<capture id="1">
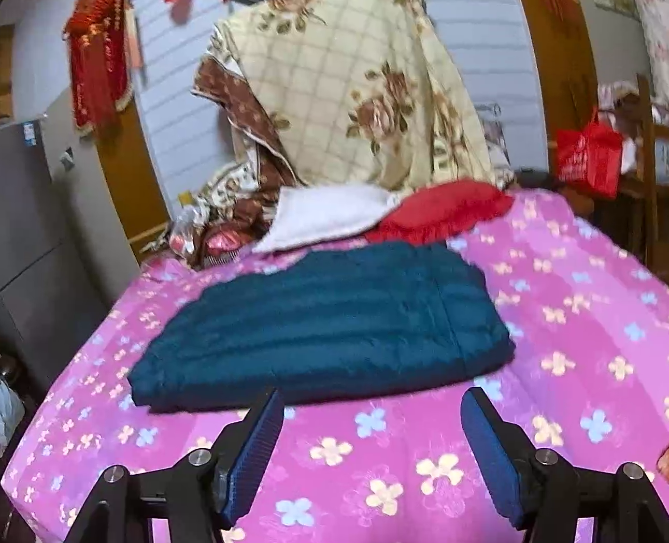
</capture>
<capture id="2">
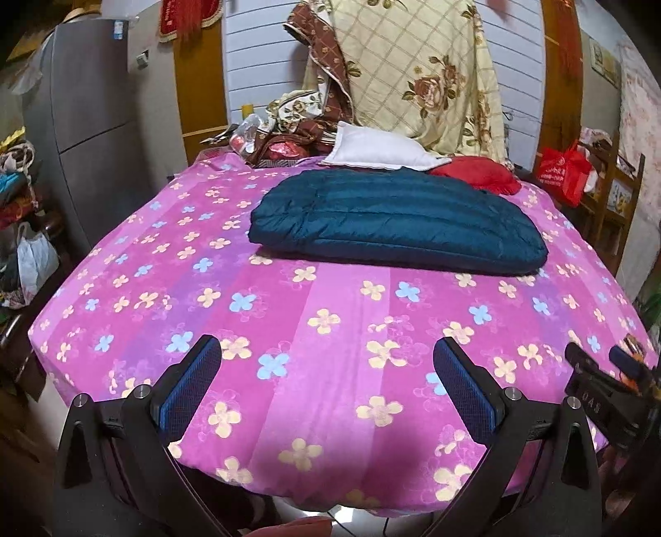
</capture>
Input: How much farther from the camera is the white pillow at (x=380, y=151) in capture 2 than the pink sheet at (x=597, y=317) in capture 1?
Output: 43.6 centimetres
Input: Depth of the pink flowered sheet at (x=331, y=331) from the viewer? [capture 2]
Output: approx. 31.2 centimetres
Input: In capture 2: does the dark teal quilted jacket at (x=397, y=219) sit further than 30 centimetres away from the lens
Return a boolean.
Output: true
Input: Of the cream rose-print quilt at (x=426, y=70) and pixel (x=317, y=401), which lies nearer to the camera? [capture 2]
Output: pixel (x=317, y=401)
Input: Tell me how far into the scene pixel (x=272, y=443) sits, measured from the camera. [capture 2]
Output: approx. 20.0 centimetres
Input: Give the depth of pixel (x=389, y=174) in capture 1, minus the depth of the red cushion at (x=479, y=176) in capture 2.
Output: 44.1 centimetres
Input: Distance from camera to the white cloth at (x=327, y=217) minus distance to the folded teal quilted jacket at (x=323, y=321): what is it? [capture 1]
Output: approx. 48.5 centimetres
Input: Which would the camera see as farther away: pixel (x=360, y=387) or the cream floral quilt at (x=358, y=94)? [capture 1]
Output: the cream floral quilt at (x=358, y=94)
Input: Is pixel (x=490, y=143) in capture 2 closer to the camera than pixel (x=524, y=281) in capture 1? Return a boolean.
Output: false
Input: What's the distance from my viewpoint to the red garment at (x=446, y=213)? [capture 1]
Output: approx. 75.5 centimetres
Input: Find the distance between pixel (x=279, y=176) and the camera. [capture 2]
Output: approx. 78.2 centimetres
